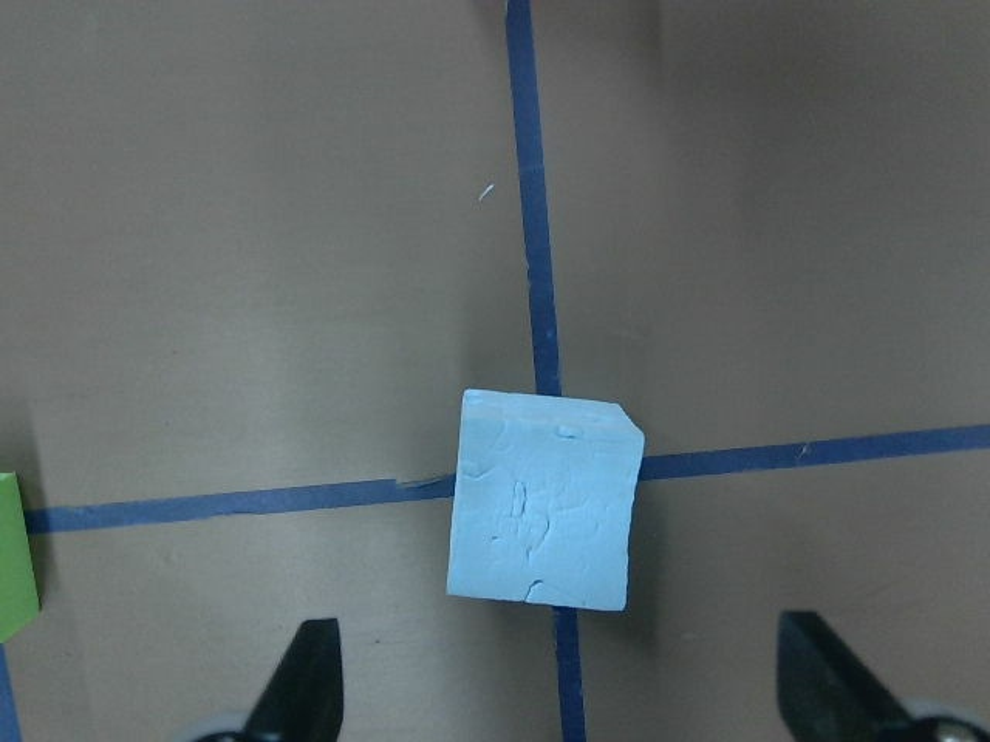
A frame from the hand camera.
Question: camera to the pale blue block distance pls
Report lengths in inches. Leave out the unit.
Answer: 9.2

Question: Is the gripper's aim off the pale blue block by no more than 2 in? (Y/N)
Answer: Y

